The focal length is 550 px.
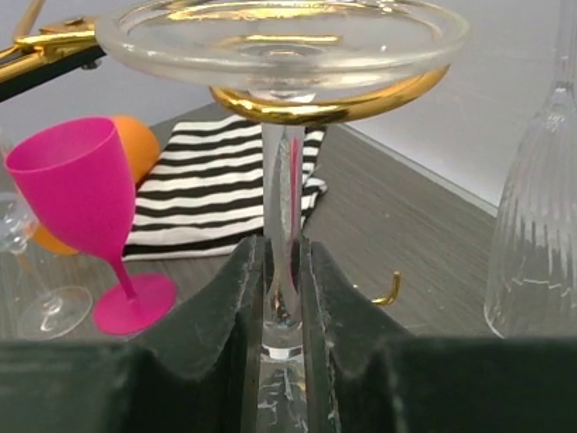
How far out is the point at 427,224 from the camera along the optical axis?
0.514 metres

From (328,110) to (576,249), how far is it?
0.695 feet

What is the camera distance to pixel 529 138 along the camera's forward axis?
25.0cm

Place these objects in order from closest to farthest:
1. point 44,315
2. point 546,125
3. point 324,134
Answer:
point 546,125 < point 44,315 < point 324,134

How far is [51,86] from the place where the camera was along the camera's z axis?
2.577 ft

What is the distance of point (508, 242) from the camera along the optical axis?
0.280m

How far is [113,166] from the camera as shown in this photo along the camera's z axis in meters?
0.406

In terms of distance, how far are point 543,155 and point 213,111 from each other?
2.099 feet

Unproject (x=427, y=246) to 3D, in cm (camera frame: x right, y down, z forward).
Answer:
(12.2, 2.6, 48.8)

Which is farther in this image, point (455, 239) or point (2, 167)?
point (455, 239)

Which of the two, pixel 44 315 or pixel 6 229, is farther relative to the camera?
pixel 44 315

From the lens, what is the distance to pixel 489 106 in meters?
0.491

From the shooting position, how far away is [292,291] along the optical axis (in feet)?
0.412

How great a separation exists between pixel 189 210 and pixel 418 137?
0.262 meters

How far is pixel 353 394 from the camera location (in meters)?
0.046

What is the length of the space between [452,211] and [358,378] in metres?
0.503

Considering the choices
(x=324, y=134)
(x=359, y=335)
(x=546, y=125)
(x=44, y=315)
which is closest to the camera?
(x=359, y=335)

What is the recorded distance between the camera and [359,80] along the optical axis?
3.86 inches

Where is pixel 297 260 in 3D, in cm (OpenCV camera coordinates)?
(0.2, 1.0, 12.5)

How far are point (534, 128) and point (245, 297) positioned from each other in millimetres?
198

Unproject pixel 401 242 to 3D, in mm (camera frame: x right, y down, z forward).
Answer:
(102, 23, 500)

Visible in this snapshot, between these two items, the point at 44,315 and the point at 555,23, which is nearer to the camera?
the point at 555,23

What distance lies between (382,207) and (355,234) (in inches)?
1.86
